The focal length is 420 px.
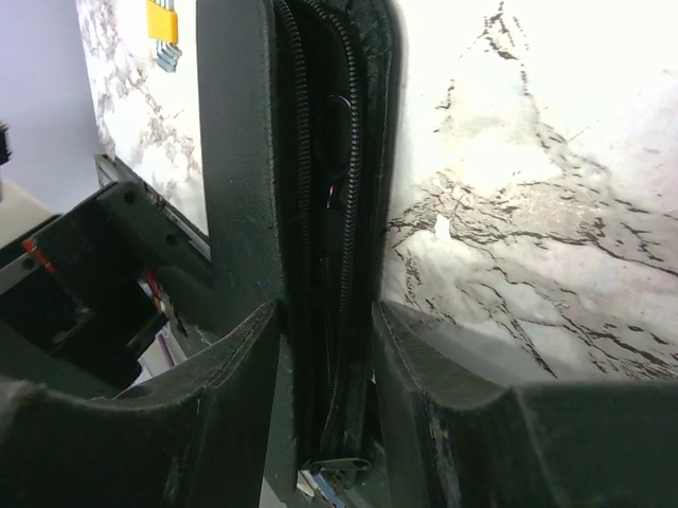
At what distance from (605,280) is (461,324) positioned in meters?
0.04

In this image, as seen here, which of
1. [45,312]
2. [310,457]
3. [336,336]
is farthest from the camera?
[45,312]

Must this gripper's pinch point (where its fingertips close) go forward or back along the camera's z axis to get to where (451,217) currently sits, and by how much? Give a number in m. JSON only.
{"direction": "back", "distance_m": 0.031}

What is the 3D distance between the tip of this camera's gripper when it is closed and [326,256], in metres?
0.02

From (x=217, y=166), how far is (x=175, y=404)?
0.421 ft

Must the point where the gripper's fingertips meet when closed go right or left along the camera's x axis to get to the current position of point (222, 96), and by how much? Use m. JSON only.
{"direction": "left", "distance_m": 0.038}

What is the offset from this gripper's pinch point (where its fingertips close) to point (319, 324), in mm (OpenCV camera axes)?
(-3, 6, 10)

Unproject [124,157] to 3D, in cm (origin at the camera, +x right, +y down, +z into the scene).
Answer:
(-24.9, -11.4, 47.3)

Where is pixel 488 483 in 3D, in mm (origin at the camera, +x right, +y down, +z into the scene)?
(13, 21, 38)

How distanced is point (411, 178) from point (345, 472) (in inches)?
5.37

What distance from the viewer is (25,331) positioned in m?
0.21

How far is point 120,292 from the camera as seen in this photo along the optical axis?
250 mm

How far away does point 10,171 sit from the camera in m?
0.59

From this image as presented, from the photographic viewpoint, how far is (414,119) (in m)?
0.12

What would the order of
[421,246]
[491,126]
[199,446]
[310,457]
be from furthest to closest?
[310,457] > [421,246] > [491,126] > [199,446]

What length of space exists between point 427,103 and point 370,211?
3.8 cm

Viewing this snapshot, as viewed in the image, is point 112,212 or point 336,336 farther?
point 112,212

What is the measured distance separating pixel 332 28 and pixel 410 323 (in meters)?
0.10

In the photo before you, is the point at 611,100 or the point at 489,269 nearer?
the point at 611,100

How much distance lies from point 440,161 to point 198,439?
0.09 metres

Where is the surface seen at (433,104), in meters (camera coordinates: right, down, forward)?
(0.025, -0.042, 0.115)

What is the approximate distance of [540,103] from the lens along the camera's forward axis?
9.1cm

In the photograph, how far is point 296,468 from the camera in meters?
0.18

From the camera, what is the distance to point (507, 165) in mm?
101

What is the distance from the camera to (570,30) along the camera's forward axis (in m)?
0.08

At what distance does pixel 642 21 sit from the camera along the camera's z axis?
0.243ft

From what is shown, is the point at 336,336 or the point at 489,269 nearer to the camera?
the point at 489,269
